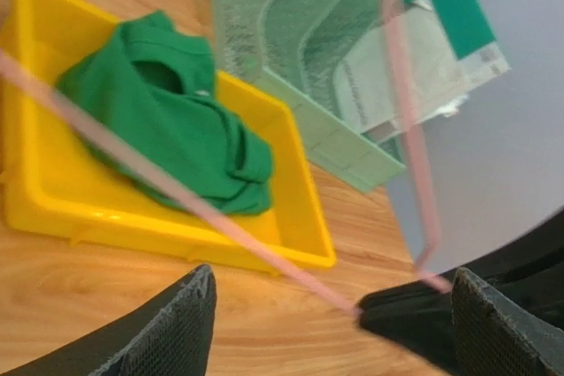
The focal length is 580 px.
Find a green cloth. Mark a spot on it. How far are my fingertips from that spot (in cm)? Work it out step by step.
Where the fingertips would meet: at (333, 280), depth ≈ 14.9 cm
Green cloth: at (144, 84), depth ≈ 55.4 cm
Forward = object depth − fingertip depth = 55.4 − 14.9 = 40.5 cm
Right of the fingertips ≈ -18.4 cm
Down from the fingertips ≈ -13.7 cm
Distance = √(forward² + right² + down²) = √(40.5² + (-18.4)² + (-13.7)²) = 46.5 cm
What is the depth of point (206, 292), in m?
0.137
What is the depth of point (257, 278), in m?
0.667
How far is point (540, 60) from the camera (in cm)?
99.3
